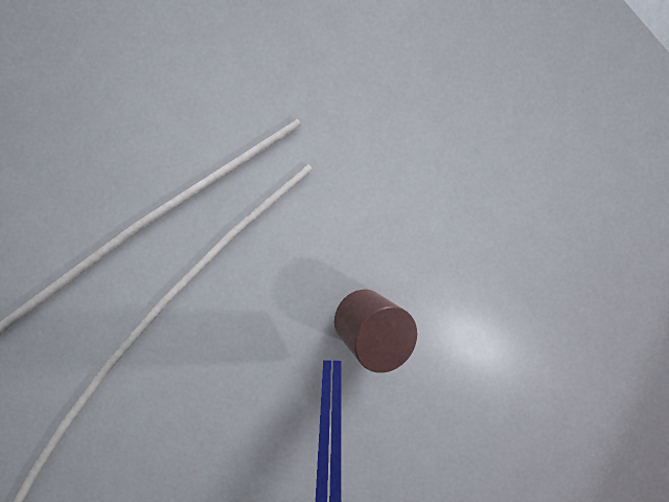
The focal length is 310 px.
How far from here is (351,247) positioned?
15.4 cm

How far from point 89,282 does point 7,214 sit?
3.4cm

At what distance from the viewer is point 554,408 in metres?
0.22

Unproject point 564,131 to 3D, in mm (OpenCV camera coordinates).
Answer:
(138, -72, 186)

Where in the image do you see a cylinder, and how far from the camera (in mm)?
(375, 331), 133 mm

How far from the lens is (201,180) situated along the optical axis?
12.7 cm

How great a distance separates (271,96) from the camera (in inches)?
5.20

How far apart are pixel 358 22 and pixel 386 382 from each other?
0.587 ft

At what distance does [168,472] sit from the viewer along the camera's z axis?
143mm

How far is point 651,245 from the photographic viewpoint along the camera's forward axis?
9.03 inches

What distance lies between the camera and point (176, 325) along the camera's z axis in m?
0.13

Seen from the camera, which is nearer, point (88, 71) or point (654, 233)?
point (88, 71)

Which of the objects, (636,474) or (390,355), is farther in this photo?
(636,474)

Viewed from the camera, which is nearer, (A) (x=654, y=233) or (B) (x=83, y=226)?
(B) (x=83, y=226)

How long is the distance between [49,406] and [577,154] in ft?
0.98

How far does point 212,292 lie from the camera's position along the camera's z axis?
13.7 cm

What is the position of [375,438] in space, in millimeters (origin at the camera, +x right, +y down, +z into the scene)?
(23, 107, 177)

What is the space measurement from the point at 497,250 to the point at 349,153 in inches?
4.20
